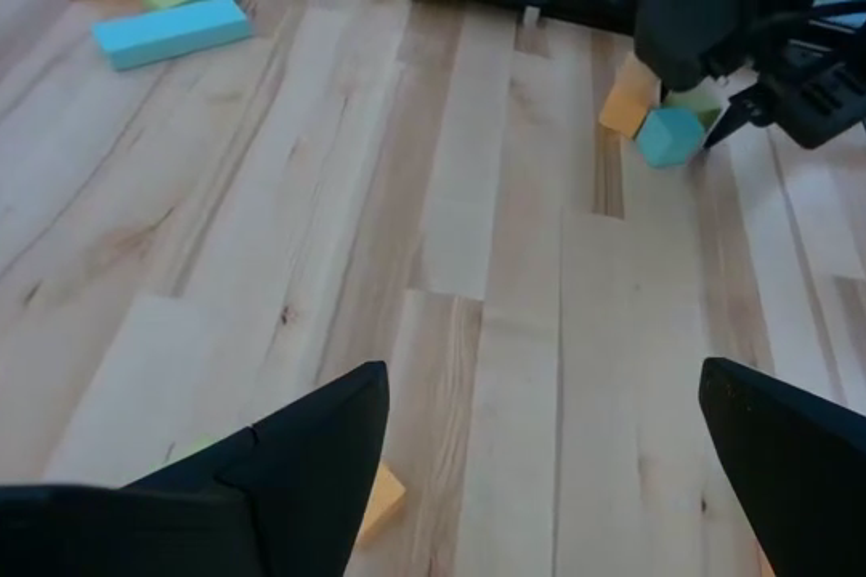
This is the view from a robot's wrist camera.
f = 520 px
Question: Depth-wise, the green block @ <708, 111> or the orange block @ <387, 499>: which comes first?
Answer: orange block

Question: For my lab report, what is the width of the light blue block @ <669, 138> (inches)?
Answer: 1.6

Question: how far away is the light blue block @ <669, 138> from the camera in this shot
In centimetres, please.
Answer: 36.0

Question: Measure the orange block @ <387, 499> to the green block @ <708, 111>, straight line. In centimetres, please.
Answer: 34.3

